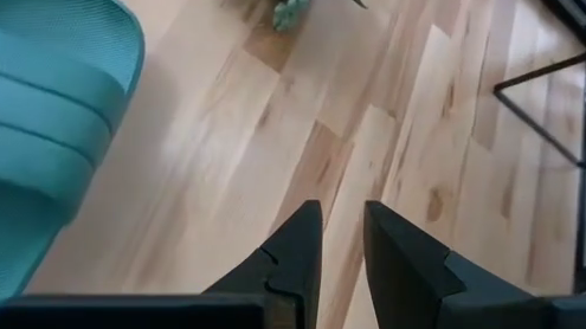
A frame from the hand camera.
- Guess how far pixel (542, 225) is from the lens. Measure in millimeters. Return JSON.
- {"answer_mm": 462}
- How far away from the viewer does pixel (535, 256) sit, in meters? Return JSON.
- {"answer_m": 0.444}
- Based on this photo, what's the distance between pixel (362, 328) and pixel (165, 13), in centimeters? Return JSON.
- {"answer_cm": 29.3}
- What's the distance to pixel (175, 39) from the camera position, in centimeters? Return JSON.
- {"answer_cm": 28.7}
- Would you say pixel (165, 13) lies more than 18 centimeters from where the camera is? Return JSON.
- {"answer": true}
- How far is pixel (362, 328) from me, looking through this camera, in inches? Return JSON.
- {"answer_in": 12.5}
